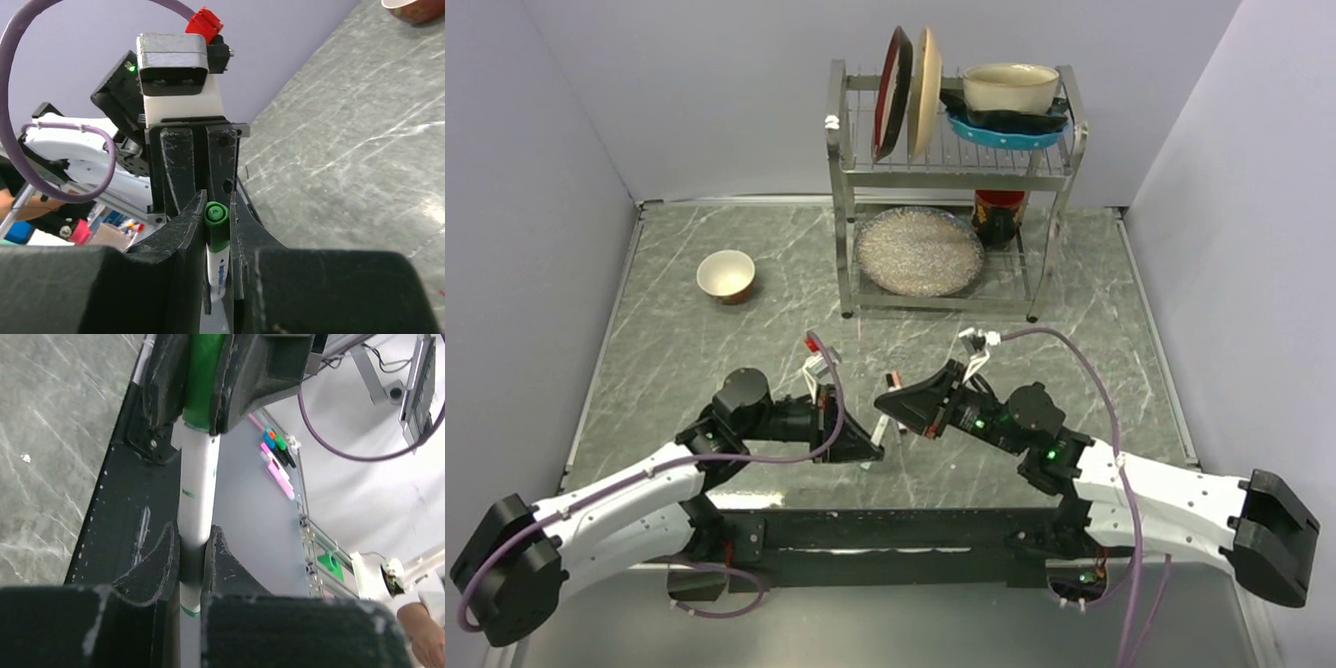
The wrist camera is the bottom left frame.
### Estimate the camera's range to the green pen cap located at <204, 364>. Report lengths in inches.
It's 3.4 in away.

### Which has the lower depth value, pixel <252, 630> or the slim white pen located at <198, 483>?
Going with pixel <252, 630>.

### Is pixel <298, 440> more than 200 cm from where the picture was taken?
Nope

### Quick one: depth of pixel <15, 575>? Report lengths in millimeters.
Somewhere near 253 mm.

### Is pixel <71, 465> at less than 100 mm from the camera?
Nope

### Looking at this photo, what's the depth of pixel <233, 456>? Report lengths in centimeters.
About 62.4 cm from the camera.

